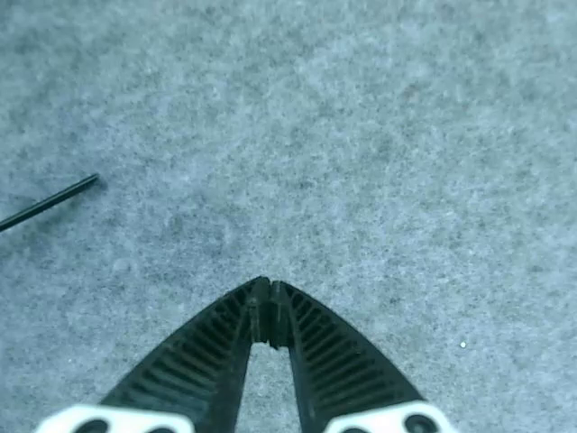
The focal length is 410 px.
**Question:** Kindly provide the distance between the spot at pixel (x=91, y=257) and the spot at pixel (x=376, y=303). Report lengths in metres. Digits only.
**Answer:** 0.108

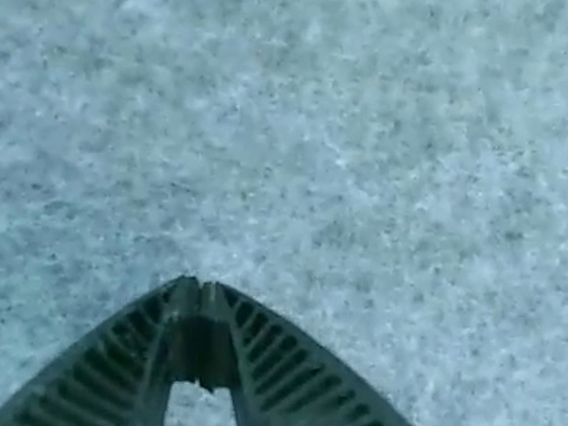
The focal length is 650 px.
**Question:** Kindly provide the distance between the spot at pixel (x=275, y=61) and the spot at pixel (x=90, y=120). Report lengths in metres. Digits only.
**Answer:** 0.045

